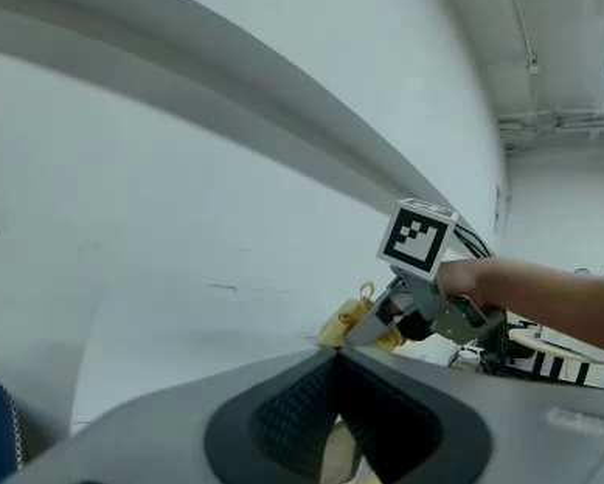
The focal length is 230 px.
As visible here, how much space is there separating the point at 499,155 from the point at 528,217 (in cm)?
117.7

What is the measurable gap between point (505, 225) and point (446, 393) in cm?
397.4

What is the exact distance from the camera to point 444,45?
3.211ft

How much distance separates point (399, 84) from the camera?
2.232 feet

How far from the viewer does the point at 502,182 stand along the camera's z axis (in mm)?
2351

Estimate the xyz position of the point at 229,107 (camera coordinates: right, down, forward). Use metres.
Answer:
(-0.184, -0.326, 0.519)

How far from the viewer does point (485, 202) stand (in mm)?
1627

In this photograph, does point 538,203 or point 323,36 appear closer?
point 323,36

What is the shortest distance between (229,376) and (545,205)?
13.767ft

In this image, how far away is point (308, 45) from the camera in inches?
17.47

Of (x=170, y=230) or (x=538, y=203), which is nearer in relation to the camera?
(x=170, y=230)

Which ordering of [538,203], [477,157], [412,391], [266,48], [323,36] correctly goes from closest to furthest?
1. [412,391]
2. [266,48]
3. [323,36]
4. [477,157]
5. [538,203]

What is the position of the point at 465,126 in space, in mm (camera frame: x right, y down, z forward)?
(1036, -755, 1195)

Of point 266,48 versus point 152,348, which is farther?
point 152,348

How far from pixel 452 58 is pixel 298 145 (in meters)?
1.355

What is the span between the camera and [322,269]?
754mm

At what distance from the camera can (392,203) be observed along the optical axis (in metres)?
0.971

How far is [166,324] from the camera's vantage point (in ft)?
1.594

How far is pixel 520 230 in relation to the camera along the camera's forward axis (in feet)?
8.346

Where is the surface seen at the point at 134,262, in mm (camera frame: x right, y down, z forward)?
(-349, 44, 441)

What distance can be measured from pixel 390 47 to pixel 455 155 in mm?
724

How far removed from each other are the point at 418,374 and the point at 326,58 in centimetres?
64.5

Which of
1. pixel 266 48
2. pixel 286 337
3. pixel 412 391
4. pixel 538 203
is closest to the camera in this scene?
pixel 412 391
